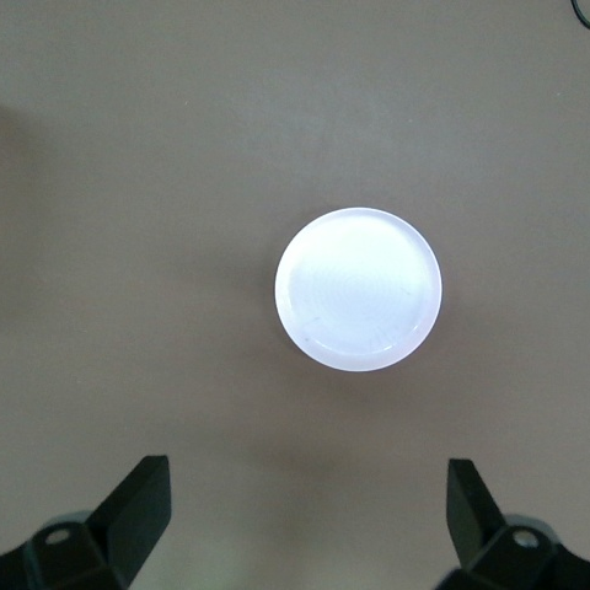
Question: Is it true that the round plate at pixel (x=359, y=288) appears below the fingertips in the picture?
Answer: no

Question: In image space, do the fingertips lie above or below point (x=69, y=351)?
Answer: below

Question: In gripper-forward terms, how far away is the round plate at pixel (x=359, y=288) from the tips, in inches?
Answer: 15.1

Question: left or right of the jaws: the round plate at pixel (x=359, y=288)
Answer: right

